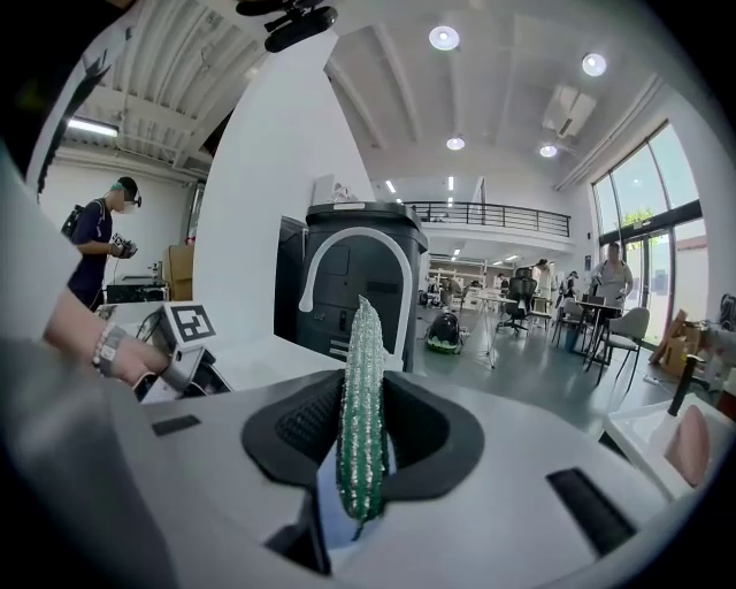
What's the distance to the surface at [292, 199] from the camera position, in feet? 5.6ft
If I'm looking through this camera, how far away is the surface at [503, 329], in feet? 9.5ft
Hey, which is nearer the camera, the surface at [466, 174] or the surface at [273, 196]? The surface at [273, 196]
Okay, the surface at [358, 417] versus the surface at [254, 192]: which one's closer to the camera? The surface at [358, 417]
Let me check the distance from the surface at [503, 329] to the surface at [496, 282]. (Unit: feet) 9.3ft
